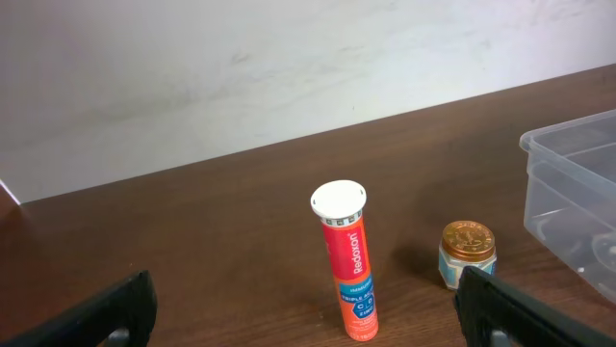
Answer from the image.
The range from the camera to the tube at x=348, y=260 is 19.5 cm.
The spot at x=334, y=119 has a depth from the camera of 61.5 cm.
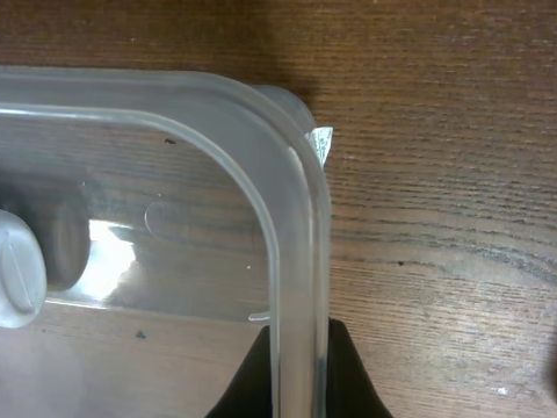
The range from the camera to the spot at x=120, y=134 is 16.3 cm.
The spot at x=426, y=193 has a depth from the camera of 14.5 cm.
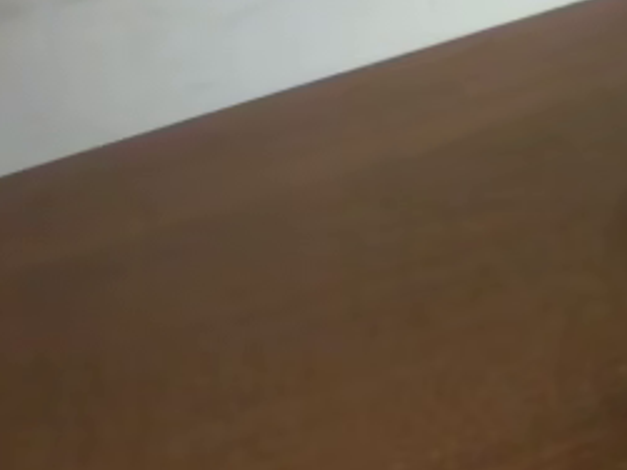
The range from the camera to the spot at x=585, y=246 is 37.8 cm.
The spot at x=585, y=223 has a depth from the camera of 39.2 cm.
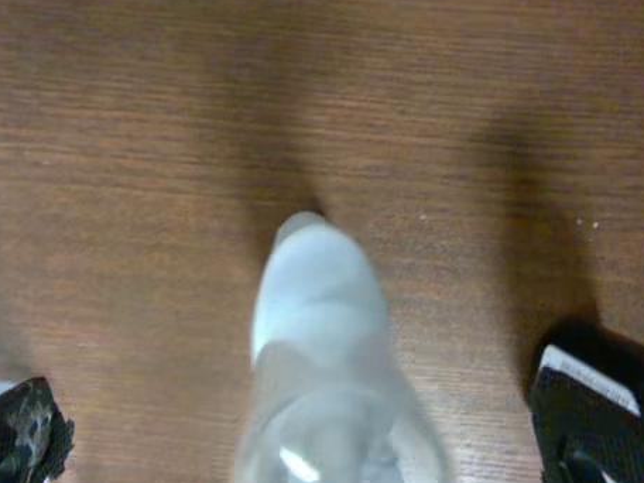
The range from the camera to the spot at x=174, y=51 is 18.6 cm.
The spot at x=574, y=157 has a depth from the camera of 20.2 cm.
